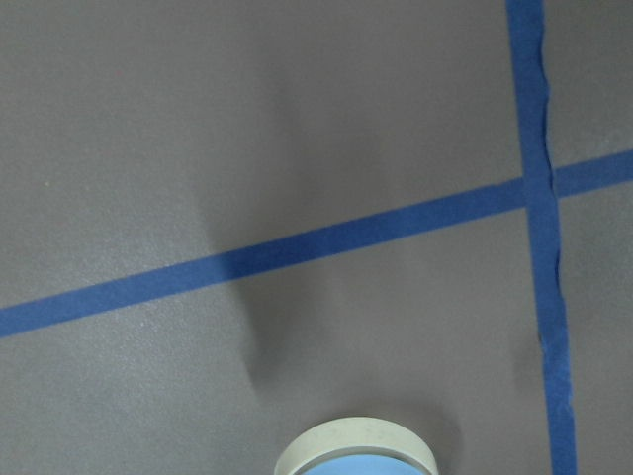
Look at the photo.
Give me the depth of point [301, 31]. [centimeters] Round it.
13
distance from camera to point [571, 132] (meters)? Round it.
0.15
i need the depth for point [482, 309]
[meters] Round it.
0.17
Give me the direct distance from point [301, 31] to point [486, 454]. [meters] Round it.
0.17
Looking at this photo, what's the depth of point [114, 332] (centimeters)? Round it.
16
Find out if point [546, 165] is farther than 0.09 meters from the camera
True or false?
True
